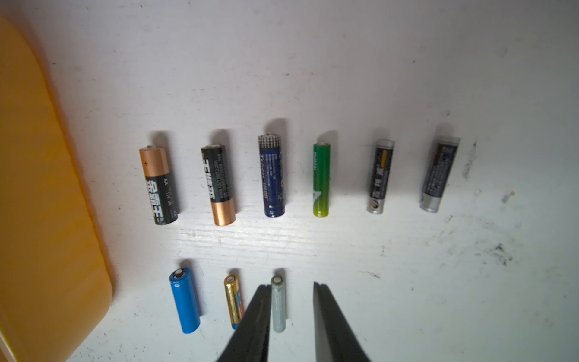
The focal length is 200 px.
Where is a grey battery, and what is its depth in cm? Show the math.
Pixel: (277, 304)
Opposite edges: (278, 274), (279, 332)
Size in the image = sqrt((279 - 278)**2 + (332 - 274)**2) = 58 px
Physical size ~ 4.5 cm
Distance from the camera = focal length * physical size / size in the image = 200 * 4.5 / 58 = 15.5 cm
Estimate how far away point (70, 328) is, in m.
0.134
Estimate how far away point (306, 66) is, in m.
0.112
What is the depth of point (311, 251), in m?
0.144
